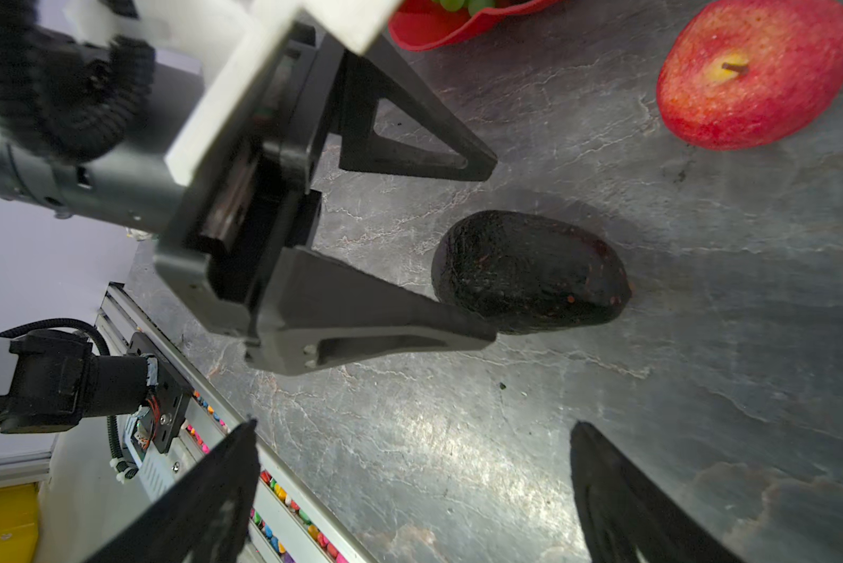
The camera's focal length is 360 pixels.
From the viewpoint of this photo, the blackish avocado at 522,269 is 6.1 in away.
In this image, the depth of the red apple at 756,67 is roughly 5.0 in.
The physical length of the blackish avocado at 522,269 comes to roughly 3.5 in.
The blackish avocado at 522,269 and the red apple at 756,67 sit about 4.1 in from each other.
